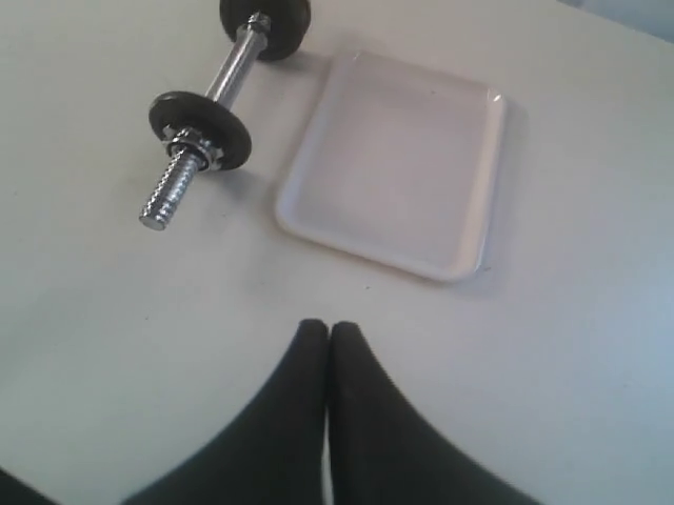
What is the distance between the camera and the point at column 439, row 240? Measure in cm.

49.8 centimeters

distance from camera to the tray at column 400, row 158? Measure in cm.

54.7 centimeters

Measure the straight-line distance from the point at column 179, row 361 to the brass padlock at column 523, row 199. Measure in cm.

I'd need a view that shows the brass padlock, and this one doesn't.

